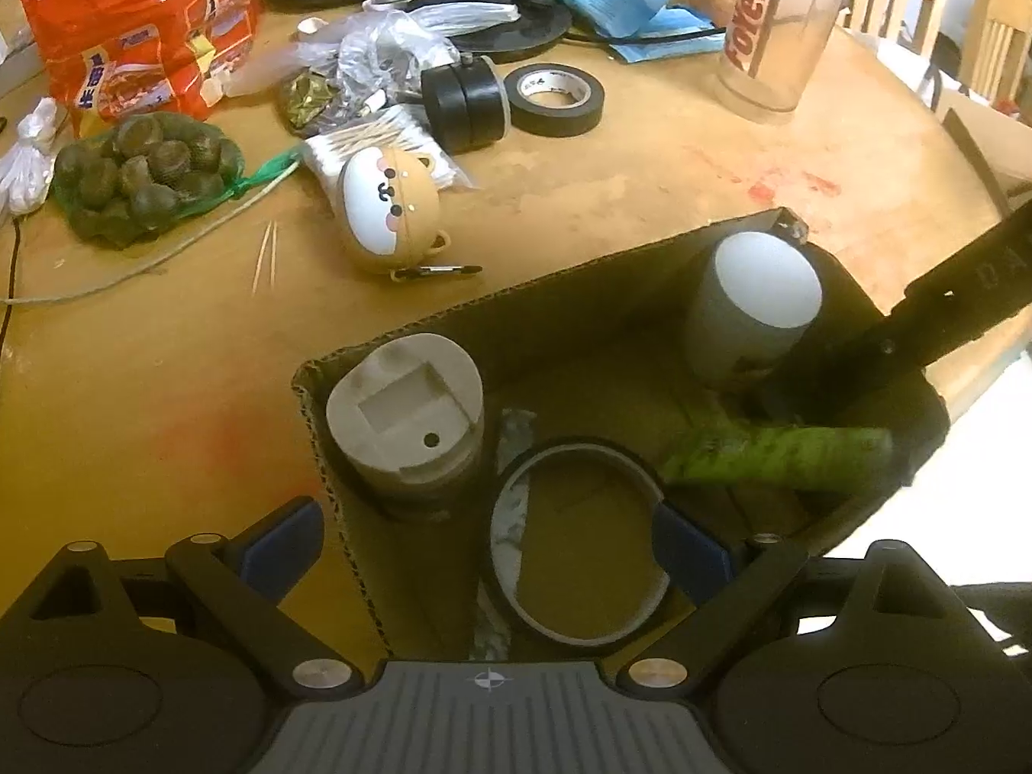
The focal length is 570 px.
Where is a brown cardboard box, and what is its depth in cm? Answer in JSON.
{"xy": [579, 346], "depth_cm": 25.9}
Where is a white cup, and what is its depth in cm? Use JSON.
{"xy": [758, 298], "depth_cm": 21.4}
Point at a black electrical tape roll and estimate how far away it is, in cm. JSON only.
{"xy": [541, 78], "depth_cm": 37.6}
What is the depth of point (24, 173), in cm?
31.5
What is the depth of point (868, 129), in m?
0.39
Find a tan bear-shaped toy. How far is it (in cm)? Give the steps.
Position in the image: (385, 202)
Opposite edges: (337, 218), (438, 197)
Apparent span = sqrt((438 - 337)**2 + (218 - 197)**2) = 103 px
Actual span ~ 5.3 cm
Distance from the camera = focal length * actual span / apparent span = 570 * 5.3 / 103 = 29.3 cm
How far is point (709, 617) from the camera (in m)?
0.07
